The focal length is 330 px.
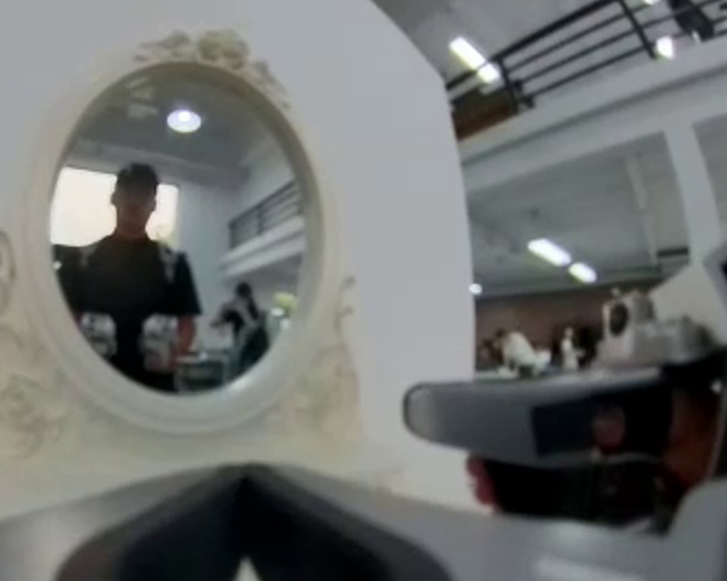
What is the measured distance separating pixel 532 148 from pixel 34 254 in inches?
132.71

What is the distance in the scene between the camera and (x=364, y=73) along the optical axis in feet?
2.712

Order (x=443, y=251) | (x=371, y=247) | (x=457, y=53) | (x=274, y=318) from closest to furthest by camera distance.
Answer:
(x=274, y=318), (x=371, y=247), (x=443, y=251), (x=457, y=53)

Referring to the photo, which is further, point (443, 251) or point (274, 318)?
point (443, 251)

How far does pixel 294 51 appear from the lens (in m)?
0.640

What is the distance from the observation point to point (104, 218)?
14.22 inches

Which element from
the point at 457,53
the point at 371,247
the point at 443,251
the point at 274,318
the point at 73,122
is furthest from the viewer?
the point at 457,53

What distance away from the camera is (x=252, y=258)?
541mm

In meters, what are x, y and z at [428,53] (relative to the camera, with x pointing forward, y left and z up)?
(4.320, -1.097, 3.224)

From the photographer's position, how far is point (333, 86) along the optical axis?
2.348 feet

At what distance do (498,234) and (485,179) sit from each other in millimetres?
1550

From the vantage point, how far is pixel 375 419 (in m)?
0.683

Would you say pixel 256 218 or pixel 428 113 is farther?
pixel 428 113

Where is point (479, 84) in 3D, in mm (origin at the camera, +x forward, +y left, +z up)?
(3428, -1350, 2146)

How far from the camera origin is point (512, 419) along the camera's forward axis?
0.123m

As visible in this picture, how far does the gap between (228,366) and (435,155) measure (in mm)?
893

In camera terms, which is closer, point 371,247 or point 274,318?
point 274,318

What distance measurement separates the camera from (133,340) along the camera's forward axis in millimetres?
373

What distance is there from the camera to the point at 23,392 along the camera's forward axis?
0.243m

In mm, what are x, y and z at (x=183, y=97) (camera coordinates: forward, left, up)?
(471, 284, 345)

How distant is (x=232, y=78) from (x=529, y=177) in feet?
9.921

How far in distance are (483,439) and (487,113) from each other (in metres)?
3.812

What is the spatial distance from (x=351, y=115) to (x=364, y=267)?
1.185 feet
